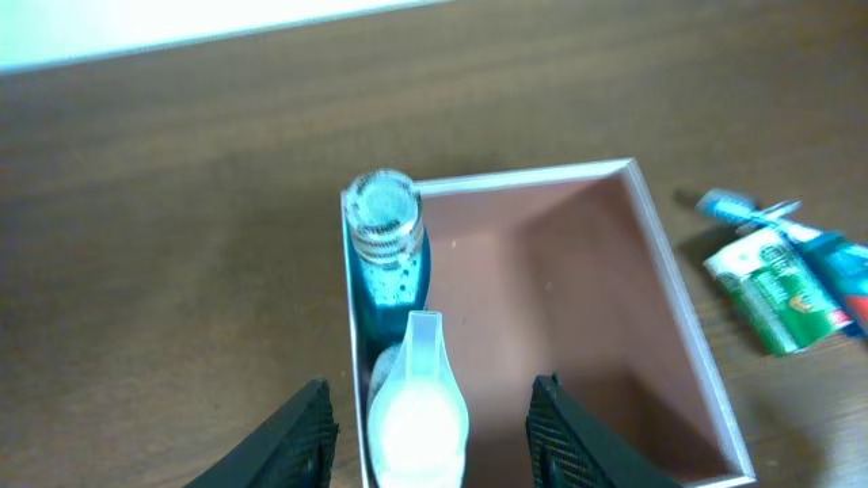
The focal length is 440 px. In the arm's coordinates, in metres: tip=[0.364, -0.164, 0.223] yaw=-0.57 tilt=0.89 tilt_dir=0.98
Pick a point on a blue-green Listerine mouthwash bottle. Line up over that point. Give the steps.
Blue-green Listerine mouthwash bottle: pixel (389, 250)
Going straight down, the gripper lands at: (426, 420)
Offset right in the image ≈ -0.017 m
Offset up in the image ≈ 0.070 m
Image right, in the arm's axes = (cos(yaw), sin(yaw)) = (cos(-0.57), sin(-0.57)) = (0.842, -0.540)
Image up, in the arm's axes = (-sin(yaw), cos(yaw)) = (0.540, 0.842)
Move = offset right × image right + offset up × image up = -0.017 × (0.842, -0.540) + 0.070 × (0.540, 0.842) = (0.023, 0.068) m
Goal = tip + move = (0.364, -0.164) + (0.023, 0.068) = (0.387, -0.096) m
Distance to move = √(0.023² + 0.068²) = 0.072 m
Lined up before moving (within 0.02 m)? 0.072 ≥ 0.02, so no
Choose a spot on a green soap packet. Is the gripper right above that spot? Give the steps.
Green soap packet: pixel (794, 313)
Going straight down, the gripper lands at: (426, 420)
Offset right in the image ≈ 0.267 m
Offset up in the image ≈ 0.081 m
Image right, in the arm's axes = (cos(yaw), sin(yaw)) = (cos(-0.57), sin(-0.57)) = (0.842, -0.540)
Image up, in the arm's axes = (-sin(yaw), cos(yaw)) = (0.540, 0.842)
Move = offset right × image right + offset up × image up = 0.267 × (0.842, -0.540) + 0.081 × (0.540, 0.842) = (0.269, -0.076) m
Goal = tip + move = (0.364, -0.164) + (0.269, -0.076) = (0.633, -0.240) m
Distance to move = √(0.269² + (-0.076)²) = 0.280 m
Lined up (within 0.02 m)? 0.280 ≥ 0.02, so no
